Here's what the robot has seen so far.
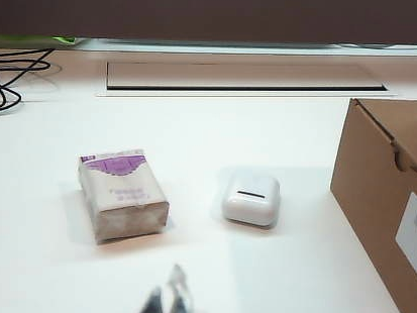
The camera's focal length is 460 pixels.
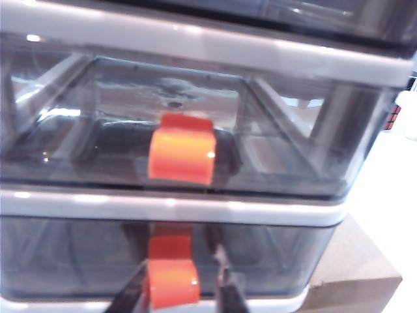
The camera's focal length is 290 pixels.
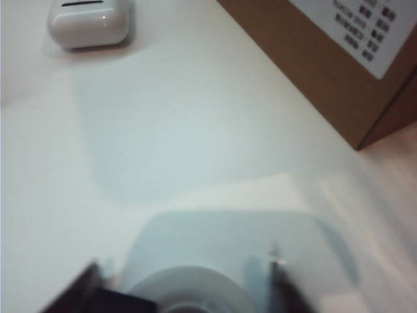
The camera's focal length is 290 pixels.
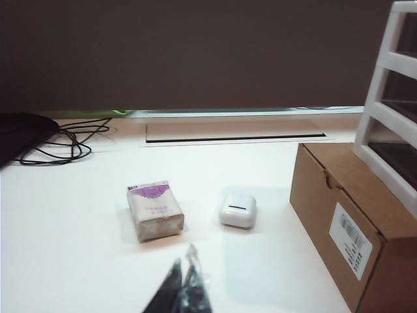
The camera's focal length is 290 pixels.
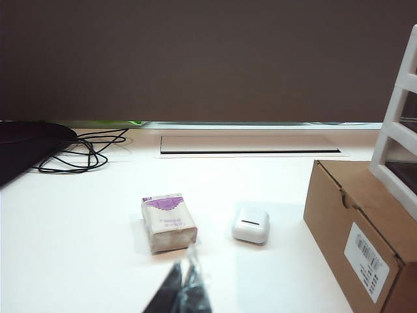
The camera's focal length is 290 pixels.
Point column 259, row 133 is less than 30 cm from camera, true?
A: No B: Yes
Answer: A: No
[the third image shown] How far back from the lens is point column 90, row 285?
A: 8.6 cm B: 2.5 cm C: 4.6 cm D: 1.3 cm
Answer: A: 8.6 cm
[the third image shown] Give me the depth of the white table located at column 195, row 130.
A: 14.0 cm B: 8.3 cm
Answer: A: 14.0 cm
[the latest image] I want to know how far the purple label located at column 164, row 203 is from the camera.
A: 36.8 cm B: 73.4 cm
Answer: A: 36.8 cm
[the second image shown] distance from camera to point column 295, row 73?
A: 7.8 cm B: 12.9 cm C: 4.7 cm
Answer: A: 7.8 cm
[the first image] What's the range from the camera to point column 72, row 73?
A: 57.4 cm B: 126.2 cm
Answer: A: 57.4 cm
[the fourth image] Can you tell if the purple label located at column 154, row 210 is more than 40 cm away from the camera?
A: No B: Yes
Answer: A: No
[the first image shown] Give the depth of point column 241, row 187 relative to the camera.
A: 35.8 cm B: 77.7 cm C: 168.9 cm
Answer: A: 35.8 cm
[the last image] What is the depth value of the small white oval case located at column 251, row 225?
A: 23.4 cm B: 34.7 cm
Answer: B: 34.7 cm
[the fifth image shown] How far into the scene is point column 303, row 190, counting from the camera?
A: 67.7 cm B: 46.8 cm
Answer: B: 46.8 cm
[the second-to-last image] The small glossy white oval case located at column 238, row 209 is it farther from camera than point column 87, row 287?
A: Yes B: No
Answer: A: Yes
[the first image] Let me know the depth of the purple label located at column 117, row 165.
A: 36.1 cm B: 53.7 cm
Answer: A: 36.1 cm
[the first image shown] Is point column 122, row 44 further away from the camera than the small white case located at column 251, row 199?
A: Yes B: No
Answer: A: Yes
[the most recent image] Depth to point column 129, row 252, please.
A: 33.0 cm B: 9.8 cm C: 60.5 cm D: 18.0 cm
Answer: A: 33.0 cm
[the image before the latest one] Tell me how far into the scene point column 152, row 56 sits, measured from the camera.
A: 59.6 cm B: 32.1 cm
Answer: A: 59.6 cm
